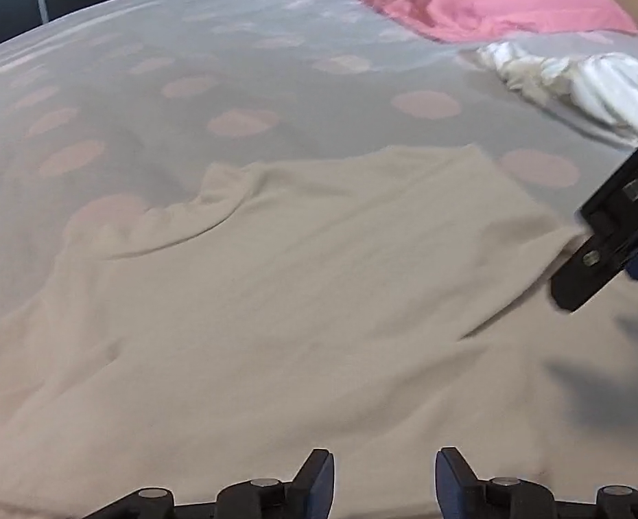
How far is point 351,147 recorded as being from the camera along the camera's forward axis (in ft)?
1.479

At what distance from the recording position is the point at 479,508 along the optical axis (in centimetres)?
9.3

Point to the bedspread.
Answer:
[262,87]

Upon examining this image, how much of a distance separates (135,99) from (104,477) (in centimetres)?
50.1

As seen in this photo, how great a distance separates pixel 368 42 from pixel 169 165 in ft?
1.279

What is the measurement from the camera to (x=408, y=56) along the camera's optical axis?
0.647 m

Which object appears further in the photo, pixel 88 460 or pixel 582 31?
pixel 582 31

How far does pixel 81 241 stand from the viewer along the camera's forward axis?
0.346m

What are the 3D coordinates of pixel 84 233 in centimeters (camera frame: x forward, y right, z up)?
(35.1, -17.3, 2.4)

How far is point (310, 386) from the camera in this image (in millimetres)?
252

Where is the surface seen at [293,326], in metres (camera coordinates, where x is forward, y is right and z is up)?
(0.284, -0.014, -0.037)

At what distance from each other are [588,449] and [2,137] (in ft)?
2.349

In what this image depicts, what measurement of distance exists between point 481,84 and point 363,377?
44.7 cm

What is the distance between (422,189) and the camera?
381 millimetres

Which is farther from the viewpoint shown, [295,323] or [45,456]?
[295,323]

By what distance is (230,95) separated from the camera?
0.566 meters

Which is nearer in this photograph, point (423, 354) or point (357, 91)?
point (423, 354)

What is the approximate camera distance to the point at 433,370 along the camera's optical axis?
0.258 m
